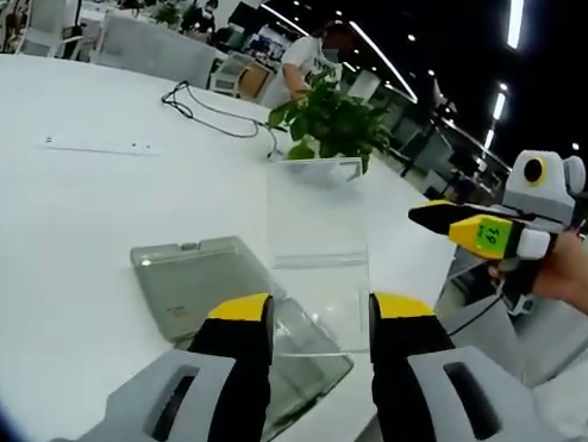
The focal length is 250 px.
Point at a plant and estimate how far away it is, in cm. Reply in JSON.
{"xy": [345, 126], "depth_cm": 63.6}
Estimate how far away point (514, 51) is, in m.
2.25
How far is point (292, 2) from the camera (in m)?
4.53
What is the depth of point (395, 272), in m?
0.57
